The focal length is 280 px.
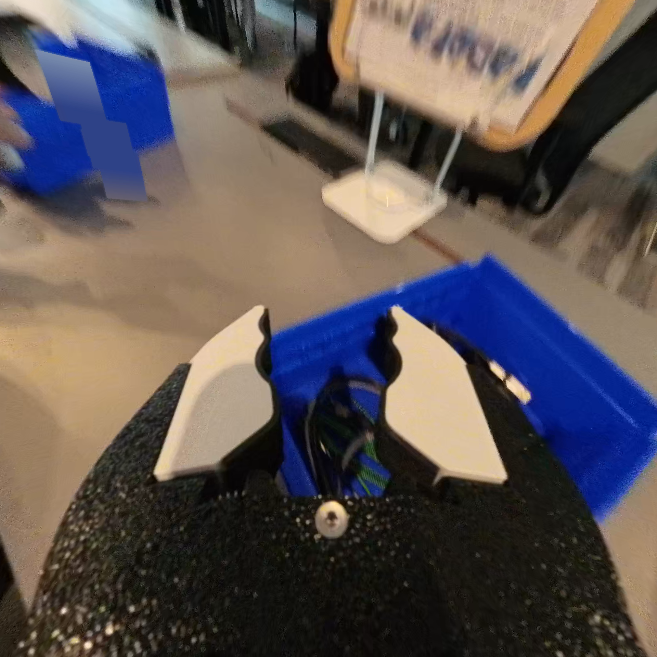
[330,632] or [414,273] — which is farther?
[414,273]

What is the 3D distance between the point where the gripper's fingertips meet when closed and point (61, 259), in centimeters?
40.9

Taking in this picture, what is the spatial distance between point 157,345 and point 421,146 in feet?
7.266

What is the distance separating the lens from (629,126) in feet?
8.016

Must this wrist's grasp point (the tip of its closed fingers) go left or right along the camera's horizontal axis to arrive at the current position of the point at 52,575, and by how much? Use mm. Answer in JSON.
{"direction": "left", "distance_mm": 46}

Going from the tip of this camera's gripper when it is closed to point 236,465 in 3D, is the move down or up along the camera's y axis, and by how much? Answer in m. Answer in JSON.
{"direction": "down", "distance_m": 0.041}

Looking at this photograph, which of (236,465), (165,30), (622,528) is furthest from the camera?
(165,30)

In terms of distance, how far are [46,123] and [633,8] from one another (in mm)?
3887

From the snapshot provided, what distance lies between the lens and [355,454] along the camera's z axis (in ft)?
0.876

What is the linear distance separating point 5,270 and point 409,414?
49.6cm

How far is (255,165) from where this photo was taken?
536 mm

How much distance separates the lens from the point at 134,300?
1.100 ft

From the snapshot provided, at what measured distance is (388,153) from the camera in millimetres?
2156

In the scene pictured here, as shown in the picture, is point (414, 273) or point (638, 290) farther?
point (638, 290)

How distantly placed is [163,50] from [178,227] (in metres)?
0.749

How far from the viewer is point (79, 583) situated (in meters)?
0.045

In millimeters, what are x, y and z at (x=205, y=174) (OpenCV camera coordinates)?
(-222, -277, 497)

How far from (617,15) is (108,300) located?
2.033 ft

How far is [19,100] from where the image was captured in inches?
13.54

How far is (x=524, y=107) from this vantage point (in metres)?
0.337

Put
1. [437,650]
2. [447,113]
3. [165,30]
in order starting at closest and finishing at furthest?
1. [437,650]
2. [447,113]
3. [165,30]

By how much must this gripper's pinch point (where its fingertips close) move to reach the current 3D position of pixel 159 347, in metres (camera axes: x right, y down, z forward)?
(-0.189, 0.030, 0.164)

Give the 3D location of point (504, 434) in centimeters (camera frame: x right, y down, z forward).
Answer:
(4.4, 2.7, 6.9)

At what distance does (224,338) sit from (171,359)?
24.1 cm

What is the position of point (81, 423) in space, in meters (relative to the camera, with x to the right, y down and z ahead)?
(-0.229, 0.088, 0.256)

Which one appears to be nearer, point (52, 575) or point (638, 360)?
point (52, 575)

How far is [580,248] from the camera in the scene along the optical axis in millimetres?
1807
